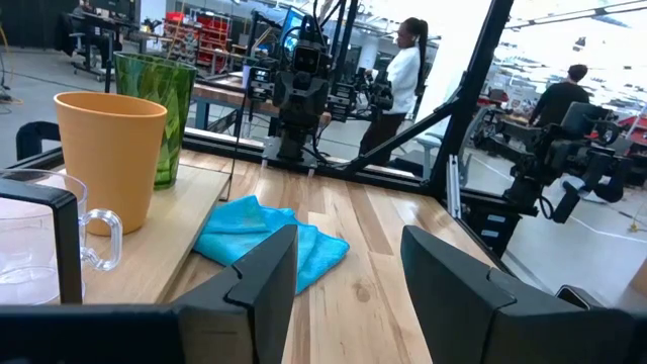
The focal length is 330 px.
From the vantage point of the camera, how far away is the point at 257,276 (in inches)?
2.74

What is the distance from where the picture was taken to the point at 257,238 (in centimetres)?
43.0

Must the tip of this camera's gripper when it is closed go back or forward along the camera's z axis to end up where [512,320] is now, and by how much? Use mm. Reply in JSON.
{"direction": "back", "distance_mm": 54}

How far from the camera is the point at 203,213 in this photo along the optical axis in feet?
1.308

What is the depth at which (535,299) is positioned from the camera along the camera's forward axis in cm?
6.2

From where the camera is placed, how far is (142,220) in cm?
33.2

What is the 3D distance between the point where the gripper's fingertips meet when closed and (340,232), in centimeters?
42.2

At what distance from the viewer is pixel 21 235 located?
12.5 centimetres

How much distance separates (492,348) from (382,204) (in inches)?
24.78

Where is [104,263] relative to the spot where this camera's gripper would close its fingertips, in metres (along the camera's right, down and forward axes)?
(-0.186, 0.043, 0.148)

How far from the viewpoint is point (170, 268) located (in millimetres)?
289

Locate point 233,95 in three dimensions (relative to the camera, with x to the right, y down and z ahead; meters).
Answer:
(-0.490, -0.473, 1.728)

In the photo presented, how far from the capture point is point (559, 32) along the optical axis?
398.7cm

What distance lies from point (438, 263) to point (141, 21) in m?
5.629

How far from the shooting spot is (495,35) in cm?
69.4

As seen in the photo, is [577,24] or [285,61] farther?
[577,24]

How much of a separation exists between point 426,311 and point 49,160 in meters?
0.613

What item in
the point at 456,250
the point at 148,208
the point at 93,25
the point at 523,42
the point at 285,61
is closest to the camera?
the point at 456,250

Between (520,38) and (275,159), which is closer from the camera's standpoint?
(275,159)

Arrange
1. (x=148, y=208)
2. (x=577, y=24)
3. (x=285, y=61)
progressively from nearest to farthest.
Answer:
1. (x=148, y=208)
2. (x=285, y=61)
3. (x=577, y=24)

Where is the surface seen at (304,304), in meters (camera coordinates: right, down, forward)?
(-0.022, 0.127, 0.347)

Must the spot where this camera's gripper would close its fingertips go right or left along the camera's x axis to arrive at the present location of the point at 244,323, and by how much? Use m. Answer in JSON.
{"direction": "left", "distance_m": 0.024}

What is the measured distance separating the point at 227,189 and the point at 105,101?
27.2 cm

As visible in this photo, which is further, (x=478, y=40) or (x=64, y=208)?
(x=478, y=40)

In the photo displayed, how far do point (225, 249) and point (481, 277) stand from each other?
350mm

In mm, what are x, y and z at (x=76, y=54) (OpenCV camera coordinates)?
(-3817, -2004, 4954)

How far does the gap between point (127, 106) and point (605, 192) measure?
803 millimetres
